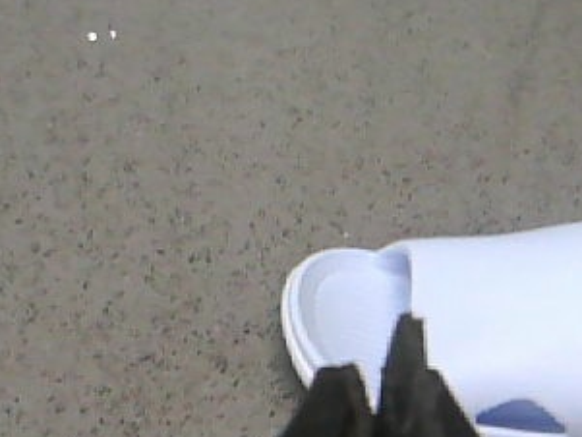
<question>I'd like to know which is nearer the camera: the spot at pixel column 405, row 8 or the spot at pixel column 368, row 188.
[A] the spot at pixel column 405, row 8
[B] the spot at pixel column 368, row 188</question>
<answer>[B] the spot at pixel column 368, row 188</answer>
<question>I'd like to know which is nearer the camera: the spot at pixel column 490, row 343 or the spot at pixel column 379, row 300.
[A] the spot at pixel column 379, row 300
[B] the spot at pixel column 490, row 343</question>
<answer>[B] the spot at pixel column 490, row 343</answer>
<question>I'd like to know which is nearer the camera: the spot at pixel column 99, row 163 or the spot at pixel column 505, row 263.
[A] the spot at pixel column 99, row 163
[B] the spot at pixel column 505, row 263</question>
<answer>[B] the spot at pixel column 505, row 263</answer>
<question>From where this photo was taken, how far away is the spot at pixel column 345, row 354?
[A] 173 millimeters
[B] 347 millimeters
[C] 86 millimeters</question>
<answer>[B] 347 millimeters</answer>
<question>Can you estimate how far the spot at pixel column 368, row 188 is from the spot at pixel column 99, row 163?
[A] 183 millimeters
[B] 129 millimeters</question>
<answer>[B] 129 millimeters</answer>
